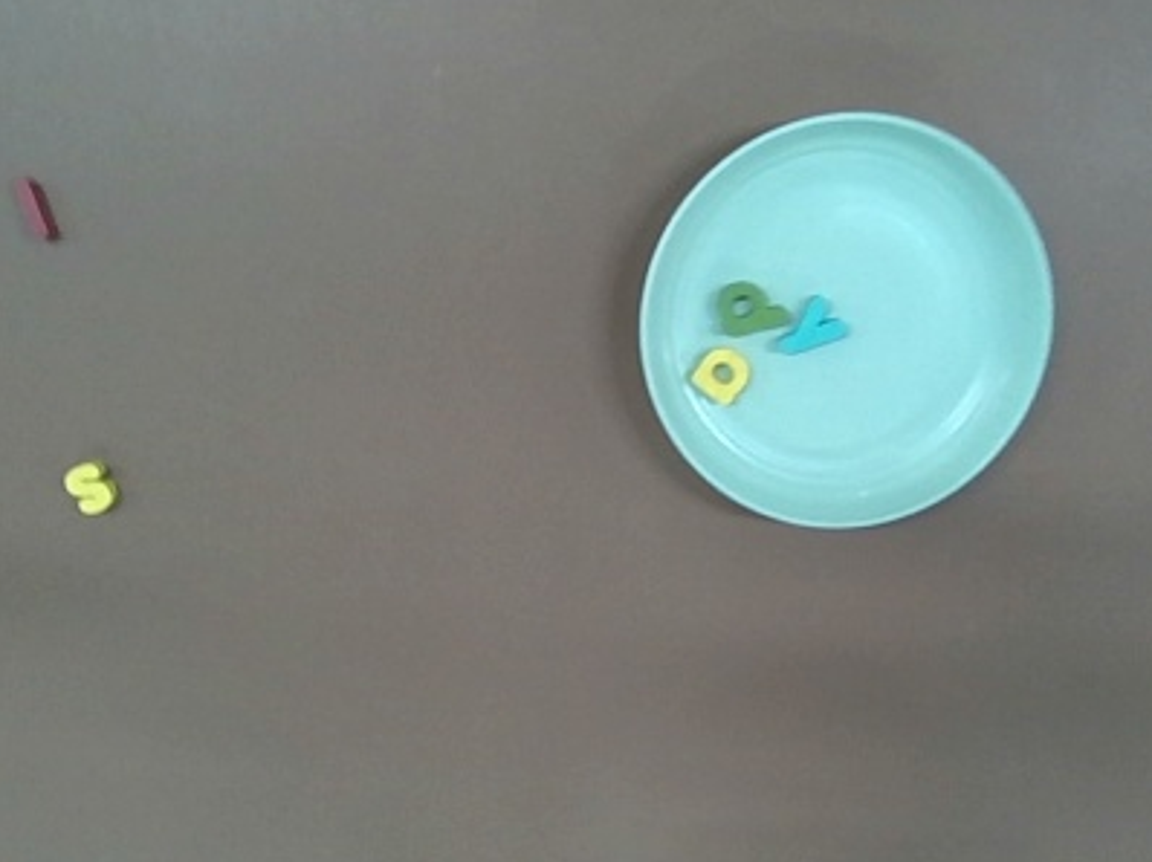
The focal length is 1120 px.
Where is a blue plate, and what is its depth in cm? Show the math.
Location: (878, 215)
Endpoints: (698, 469), (997, 170)
Apparent size = √((997 - 698)² + (469 - 170)²) = 423 px
Physical size ≈ 19.9 cm
Distance from the camera = focal length × physical size / apparent size = 1120 × 19.9 / 423 = 52.7 cm
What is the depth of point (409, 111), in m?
0.53
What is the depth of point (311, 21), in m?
0.52
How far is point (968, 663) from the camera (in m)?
0.62
